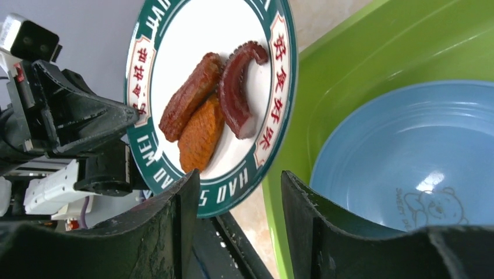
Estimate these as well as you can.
Q1. Is the blue plate at <403, 168> within a radius of 21 centimeters around the gripper fingertips?
A1. yes

Q2. how far from the lime-green rectangular plastic basin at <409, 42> are the gripper tips right now
(in cm)
A2. 19.2 centimeters

